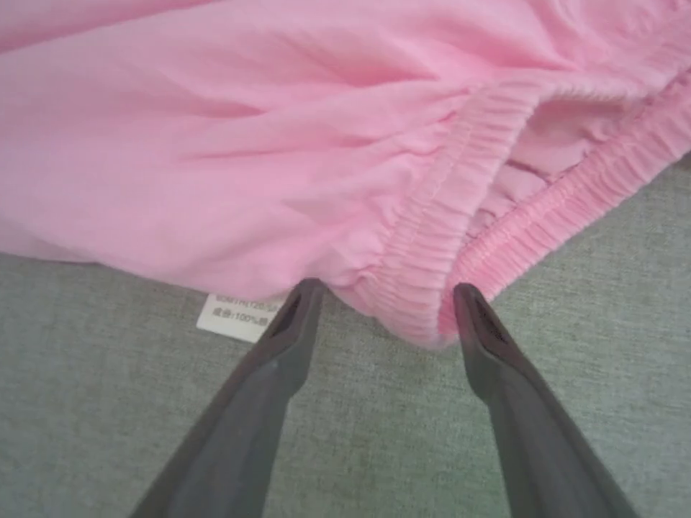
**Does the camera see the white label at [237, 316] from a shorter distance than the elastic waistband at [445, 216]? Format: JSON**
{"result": false}

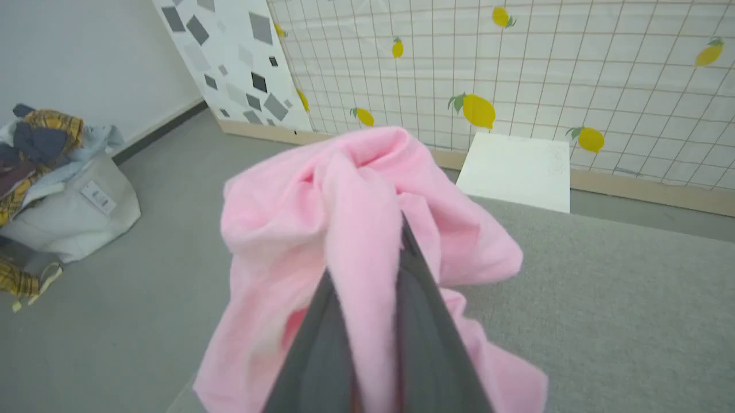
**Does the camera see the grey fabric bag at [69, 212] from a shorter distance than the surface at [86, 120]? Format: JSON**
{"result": true}

